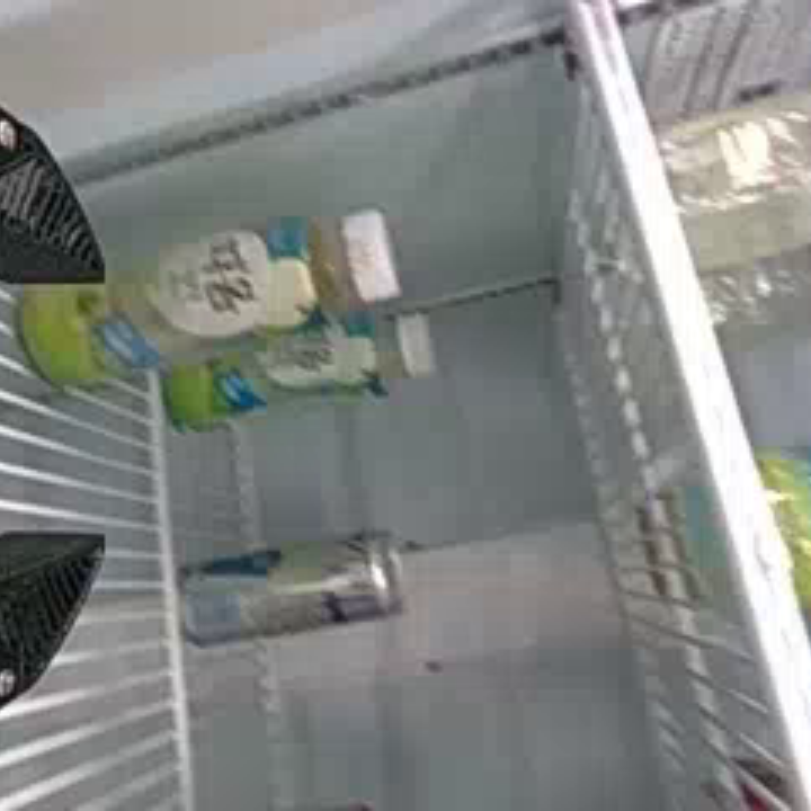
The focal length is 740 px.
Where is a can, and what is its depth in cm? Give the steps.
Pixel: (302, 586)
Edges: (184, 605), (398, 574)
Size in pixels = sqrt((398 - 184)**2 + (605 - 574)**2) = 216 px
Real size ~ 13.0 cm
Distance = focal length * real size / size in pixels = 740 * 13.0 / 216 = 44.5 cm
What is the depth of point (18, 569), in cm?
13.9
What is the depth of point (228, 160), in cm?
37.4
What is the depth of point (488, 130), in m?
0.383
